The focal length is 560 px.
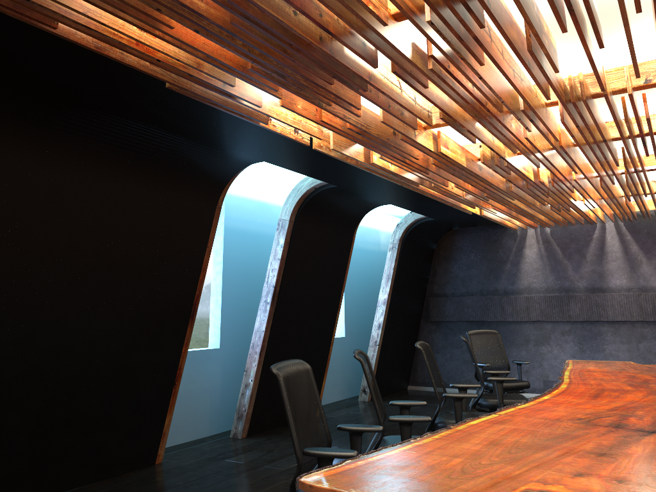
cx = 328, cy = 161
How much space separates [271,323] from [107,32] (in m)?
5.08

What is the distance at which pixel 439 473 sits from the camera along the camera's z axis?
8.20ft

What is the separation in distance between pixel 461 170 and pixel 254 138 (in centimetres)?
232

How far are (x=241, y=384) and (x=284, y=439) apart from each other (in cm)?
116

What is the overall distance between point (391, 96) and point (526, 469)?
2.28 metres

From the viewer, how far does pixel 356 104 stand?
156 inches

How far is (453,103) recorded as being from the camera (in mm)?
4256

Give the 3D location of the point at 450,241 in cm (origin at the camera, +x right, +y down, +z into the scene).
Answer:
(244, 159, 1116)

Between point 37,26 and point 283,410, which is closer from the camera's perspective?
point 37,26

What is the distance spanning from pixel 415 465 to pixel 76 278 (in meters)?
3.39

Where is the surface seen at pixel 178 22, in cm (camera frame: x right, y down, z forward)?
(-74, -69, 279)

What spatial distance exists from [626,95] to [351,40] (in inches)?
149

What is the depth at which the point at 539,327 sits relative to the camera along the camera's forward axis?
9.97m

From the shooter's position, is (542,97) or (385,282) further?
(385,282)

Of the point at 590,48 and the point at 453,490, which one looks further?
the point at 590,48

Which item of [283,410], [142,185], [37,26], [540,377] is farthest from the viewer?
[540,377]

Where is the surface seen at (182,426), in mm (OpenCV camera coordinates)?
(-1756, 3197, 6771)

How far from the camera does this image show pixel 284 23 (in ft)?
9.20

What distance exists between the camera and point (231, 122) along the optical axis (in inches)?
184

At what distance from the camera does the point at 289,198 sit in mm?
7303

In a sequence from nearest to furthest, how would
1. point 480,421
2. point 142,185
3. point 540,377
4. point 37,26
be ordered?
1. point 37,26
2. point 480,421
3. point 142,185
4. point 540,377

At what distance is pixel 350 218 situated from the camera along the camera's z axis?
8310 mm

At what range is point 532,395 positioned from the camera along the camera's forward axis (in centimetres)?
979
